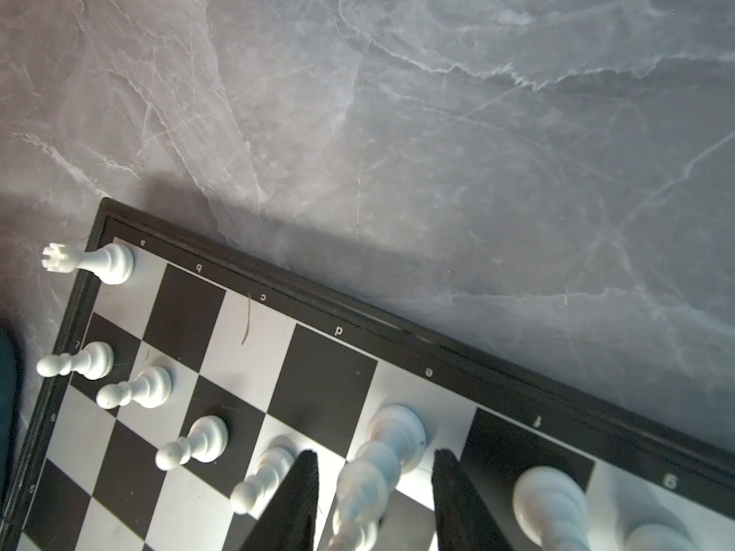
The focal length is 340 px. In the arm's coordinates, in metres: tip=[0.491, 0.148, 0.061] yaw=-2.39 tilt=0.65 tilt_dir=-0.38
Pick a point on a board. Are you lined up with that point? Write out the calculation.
Board: at (280, 358)
Spot straight below the gripper: (370, 466)
Error right in the image ≈ -0.045 m
Error up in the image ≈ 0.024 m
Image right, in the arm's axes = (cos(yaw), sin(yaw)) = (cos(-2.39), sin(-2.39)) = (-0.731, -0.683)
Image up, in the arm's axes = (-sin(yaw), cos(yaw)) = (0.683, -0.731)
Move = error right × image right + error up × image up = -0.045 × (-0.731, -0.683) + 0.024 × (0.683, -0.731) = (0.049, 0.013) m
New position = tip + move = (0.491, 0.148) + (0.049, 0.013) = (0.540, 0.161) m
Length of the move = √(0.049² + 0.013²) = 0.051 m
Lined up (within 0.02 m)? 0.051 ≥ 0.02, so no
